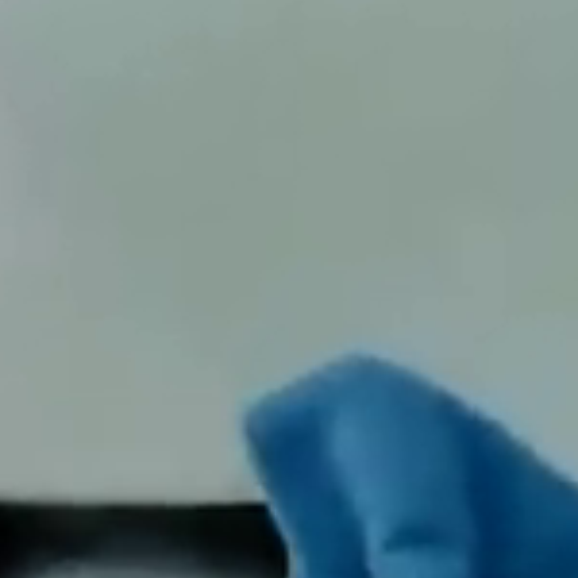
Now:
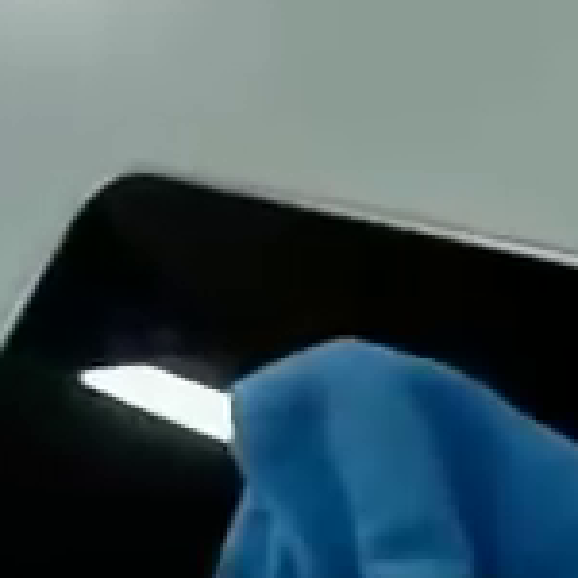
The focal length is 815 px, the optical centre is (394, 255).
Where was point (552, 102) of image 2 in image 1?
[72, 358]
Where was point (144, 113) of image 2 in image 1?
out of view
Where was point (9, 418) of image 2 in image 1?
out of view
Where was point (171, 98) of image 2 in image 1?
out of view
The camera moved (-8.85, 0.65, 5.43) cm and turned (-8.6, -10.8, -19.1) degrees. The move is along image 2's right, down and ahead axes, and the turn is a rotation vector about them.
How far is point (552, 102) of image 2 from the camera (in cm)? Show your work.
Same point in image 1: (72, 358)
Lens distortion: too large to triangulate
Estimated depth ≈ 18.8 cm
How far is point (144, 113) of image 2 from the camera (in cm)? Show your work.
Same point in image 1: out of view, so can't triangulate
Estimated depth ≈ 23.5 cm
